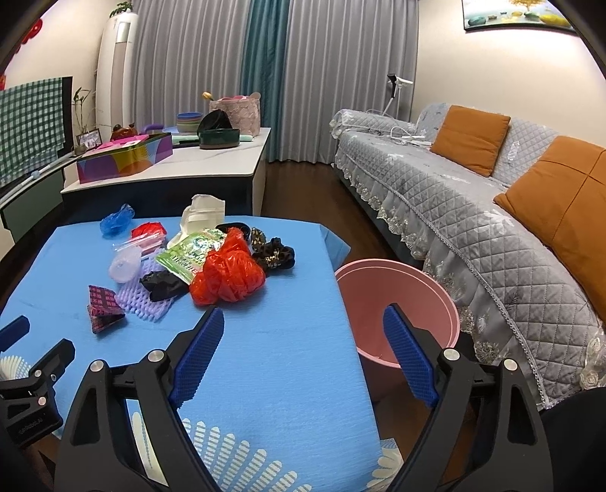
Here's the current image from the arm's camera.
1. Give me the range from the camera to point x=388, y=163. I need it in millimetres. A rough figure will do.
approximately 893 mm
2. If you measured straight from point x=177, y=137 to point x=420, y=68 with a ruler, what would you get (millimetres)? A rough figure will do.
approximately 2317 mm
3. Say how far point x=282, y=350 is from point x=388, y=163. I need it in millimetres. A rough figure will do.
approximately 894 mm
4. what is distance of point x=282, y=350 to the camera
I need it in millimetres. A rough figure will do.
approximately 242 mm
